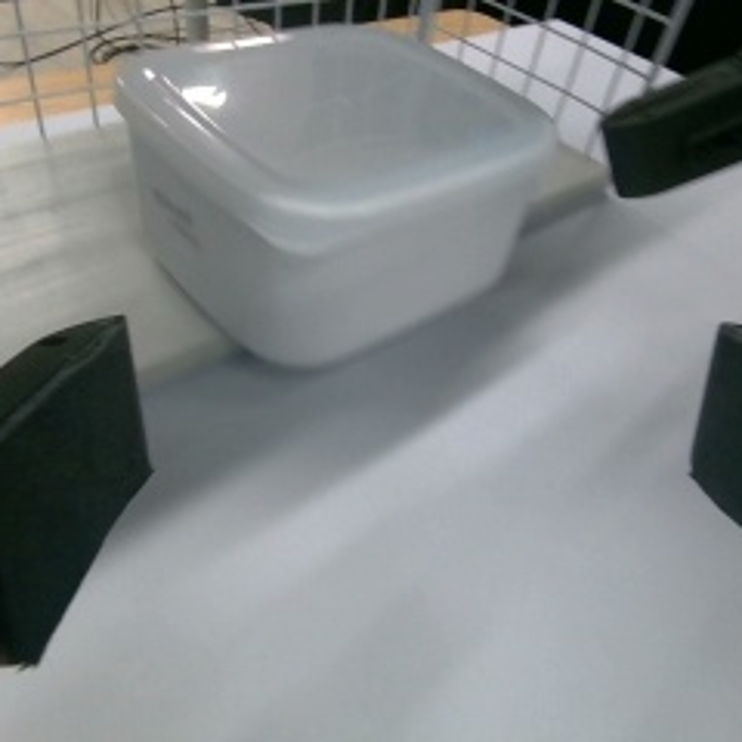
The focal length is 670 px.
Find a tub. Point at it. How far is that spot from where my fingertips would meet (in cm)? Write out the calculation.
Where the fingertips would meet: pixel (434, 383), depth ≈ 11.2 cm
Tub: pixel (338, 171), depth ≈ 18.7 cm
Ahead = object depth - fingertip depth = 18.7 - 11.2 = 7.5 cm
Right of the fingertips ≈ -2.0 cm
Down from the fingertips ≈ -5.8 cm
Straight-line distance = √(ahead² + right² + down²) = √(7.5² + (-2.0)² + (-5.8)²) = 9.7 cm
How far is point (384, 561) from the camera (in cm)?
19.1
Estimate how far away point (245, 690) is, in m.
0.160
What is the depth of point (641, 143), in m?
0.183
